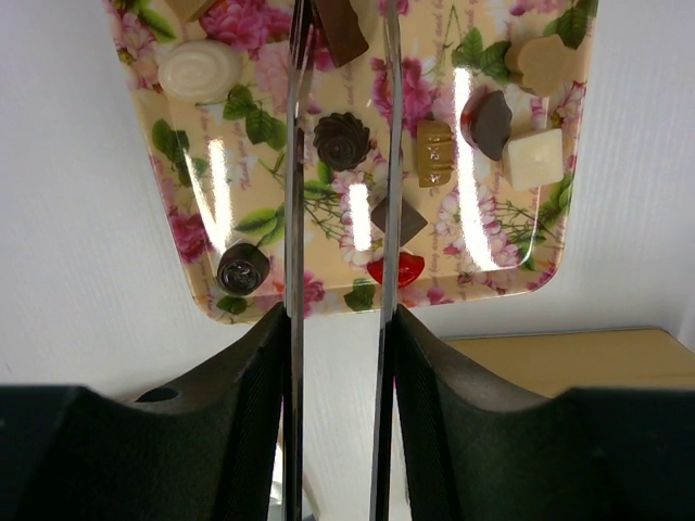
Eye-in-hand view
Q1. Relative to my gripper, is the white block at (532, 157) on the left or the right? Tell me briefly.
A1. Easy: right.

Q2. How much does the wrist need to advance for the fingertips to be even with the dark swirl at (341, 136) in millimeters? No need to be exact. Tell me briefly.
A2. 94 millimeters from the fingertips.

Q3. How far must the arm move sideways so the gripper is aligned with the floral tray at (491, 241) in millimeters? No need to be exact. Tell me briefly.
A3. 88 millimeters right, more or less.

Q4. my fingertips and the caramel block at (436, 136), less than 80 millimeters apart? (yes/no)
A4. No

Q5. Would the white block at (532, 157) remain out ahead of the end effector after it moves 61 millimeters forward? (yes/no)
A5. Yes

